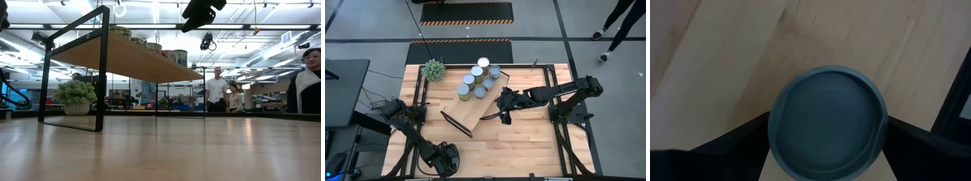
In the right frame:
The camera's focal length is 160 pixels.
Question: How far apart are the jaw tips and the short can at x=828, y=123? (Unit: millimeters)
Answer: 13 millimeters in a straight line.

